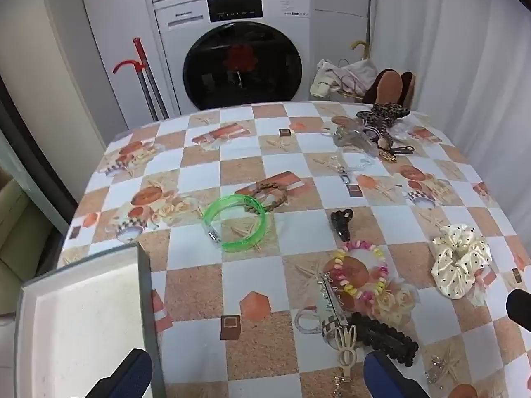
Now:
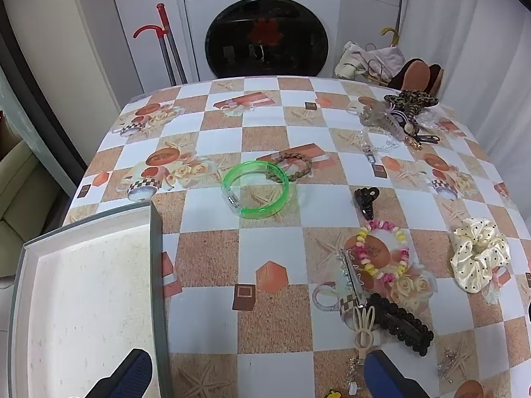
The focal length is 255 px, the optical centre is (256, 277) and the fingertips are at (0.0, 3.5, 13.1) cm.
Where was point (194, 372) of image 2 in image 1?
out of view
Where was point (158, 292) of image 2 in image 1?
[150, 328]
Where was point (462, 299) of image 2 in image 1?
[446, 306]
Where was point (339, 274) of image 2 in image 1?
[319, 298]
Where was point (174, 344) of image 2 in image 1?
[168, 375]
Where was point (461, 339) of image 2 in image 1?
[449, 345]
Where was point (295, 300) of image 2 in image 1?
[278, 327]
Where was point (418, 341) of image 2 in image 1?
[404, 353]
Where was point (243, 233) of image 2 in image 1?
[225, 266]
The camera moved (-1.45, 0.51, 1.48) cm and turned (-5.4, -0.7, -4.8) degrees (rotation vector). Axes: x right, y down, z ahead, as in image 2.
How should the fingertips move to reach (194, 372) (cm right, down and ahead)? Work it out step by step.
In image 1: out of view, so can't triangulate
Depth by eye ~ 21.1 cm
Right of the camera ~ -5.5 cm
Down from the camera ~ 8.4 cm
Offset = (right, down, depth) - fingertips = (-5.5, 8.4, 21.1) - (0.0, 3.5, 13.1) = (-5.5, 4.9, 8.0) cm
Would the fingertips close on that exact spot? no
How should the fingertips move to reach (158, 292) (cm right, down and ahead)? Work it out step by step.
In image 1: (150, 328)
Lens distortion: small
Without the rotation = (150, 328) rotated by (5.4, 0.7, 4.8) degrees = (152, 295)
Disparity in x = 152 - 158 = -6 px, too small to triangulate
Depth by eye ~ 22.3 cm
Right of the camera ~ -9.1 cm
Down from the camera ~ 1.4 cm
Offset = (right, down, depth) - fingertips = (-9.1, 1.4, 22.3) - (0.0, 3.5, 13.1) = (-9.1, -2.1, 9.2) cm
Would the fingertips close on that exact spot? no
